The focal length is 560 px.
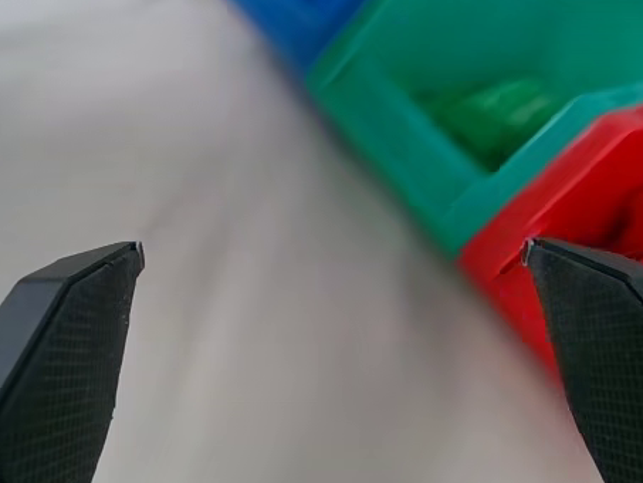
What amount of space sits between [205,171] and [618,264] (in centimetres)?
19.9

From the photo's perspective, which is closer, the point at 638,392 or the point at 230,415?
the point at 638,392

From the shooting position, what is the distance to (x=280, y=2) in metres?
0.28

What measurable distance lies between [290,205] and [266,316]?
0.200ft

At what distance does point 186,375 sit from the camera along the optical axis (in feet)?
0.59

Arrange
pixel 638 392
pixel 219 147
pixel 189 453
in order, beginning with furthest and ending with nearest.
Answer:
pixel 219 147 > pixel 189 453 > pixel 638 392

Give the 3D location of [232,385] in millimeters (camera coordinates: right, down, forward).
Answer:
(-28, 45, 178)

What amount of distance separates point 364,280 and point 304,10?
140 mm

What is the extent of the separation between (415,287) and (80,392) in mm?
158

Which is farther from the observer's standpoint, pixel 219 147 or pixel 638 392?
pixel 219 147

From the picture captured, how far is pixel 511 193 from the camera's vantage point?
0.19 m

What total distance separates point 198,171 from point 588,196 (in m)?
0.16

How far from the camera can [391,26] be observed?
0.25 m

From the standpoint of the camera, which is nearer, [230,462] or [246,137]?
[230,462]

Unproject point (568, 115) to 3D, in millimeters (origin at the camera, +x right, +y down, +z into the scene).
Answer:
(79, -40, 180)

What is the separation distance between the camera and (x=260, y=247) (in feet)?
0.73

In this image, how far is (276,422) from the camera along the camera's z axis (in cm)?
17.1

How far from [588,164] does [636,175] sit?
26 mm

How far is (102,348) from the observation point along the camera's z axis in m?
0.08

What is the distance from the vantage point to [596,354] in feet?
0.27

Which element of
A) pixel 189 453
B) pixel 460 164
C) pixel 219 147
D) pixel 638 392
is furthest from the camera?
pixel 219 147

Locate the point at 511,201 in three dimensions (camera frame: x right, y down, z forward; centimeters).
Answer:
(6.2, -1.3, 18.3)

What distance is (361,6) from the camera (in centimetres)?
24.8
